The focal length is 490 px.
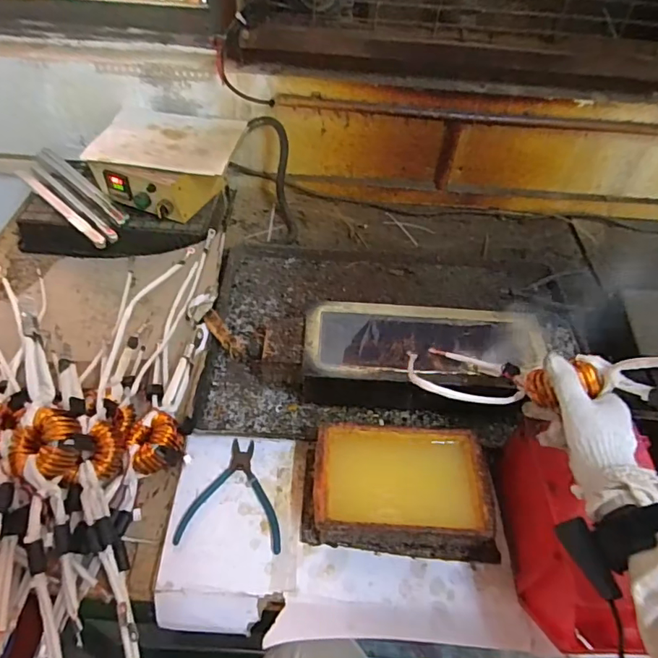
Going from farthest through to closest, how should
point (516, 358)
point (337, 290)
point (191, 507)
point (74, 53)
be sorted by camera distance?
1. point (74, 53)
2. point (337, 290)
3. point (516, 358)
4. point (191, 507)

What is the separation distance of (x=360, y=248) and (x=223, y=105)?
396 mm

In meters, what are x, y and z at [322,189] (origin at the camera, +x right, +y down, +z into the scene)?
(-0.014, -0.308, 1.087)

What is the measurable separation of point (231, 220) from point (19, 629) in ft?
2.434

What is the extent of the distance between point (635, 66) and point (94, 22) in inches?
40.41

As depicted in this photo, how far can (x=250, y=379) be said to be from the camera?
0.741 meters

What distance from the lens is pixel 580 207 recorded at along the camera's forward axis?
1109 millimetres

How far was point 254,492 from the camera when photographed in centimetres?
62.5

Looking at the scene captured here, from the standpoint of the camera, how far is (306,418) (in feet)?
2.289

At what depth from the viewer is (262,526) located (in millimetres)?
597

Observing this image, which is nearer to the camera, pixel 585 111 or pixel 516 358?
pixel 516 358

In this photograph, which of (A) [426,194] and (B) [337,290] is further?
(A) [426,194]

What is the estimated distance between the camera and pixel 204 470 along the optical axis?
644mm

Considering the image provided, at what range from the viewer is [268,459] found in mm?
656

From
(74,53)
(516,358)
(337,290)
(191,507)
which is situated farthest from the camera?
(74,53)

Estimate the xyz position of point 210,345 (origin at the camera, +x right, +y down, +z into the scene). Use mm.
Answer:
(-184, 25, 770)

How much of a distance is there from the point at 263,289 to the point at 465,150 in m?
0.524

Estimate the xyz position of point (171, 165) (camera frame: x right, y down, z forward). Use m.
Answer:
(-0.277, -0.289, 0.870)

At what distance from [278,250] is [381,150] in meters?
0.329

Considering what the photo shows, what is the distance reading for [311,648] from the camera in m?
0.581

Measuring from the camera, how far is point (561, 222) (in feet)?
3.602

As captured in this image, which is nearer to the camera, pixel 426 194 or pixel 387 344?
pixel 387 344

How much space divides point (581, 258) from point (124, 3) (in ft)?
3.357
